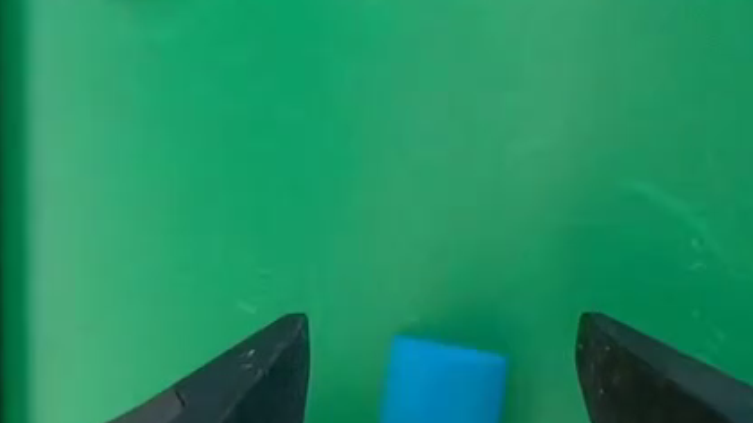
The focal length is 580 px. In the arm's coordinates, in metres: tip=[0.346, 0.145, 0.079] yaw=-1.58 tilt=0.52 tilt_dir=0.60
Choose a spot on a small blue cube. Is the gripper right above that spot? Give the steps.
Small blue cube: at (443, 395)
Spot straight below the gripper: (507, 324)
Error right in the image ≈ -0.017 m
Error up in the image ≈ -0.020 m
Image right, in the arm's axes = (cos(yaw), sin(yaw)) = (cos(-1.58), sin(-1.58)) = (-0.009, -1.000)
Image up, in the arm's axes = (-sin(yaw), cos(yaw)) = (1.000, -0.009)
Move = error right × image right + error up × image up = -0.017 × (-0.009, -1.000) + (-0.020) × (1.000, -0.009) = (-0.020, 0.017) m
Goal = tip + move = (0.346, 0.145) + (-0.020, 0.017) = (0.326, 0.162) m
Distance to move = √((-0.020)² + 0.017²) = 0.026 m
Lined up (within 0.02 m)? 0.026 ≥ 0.02, so no
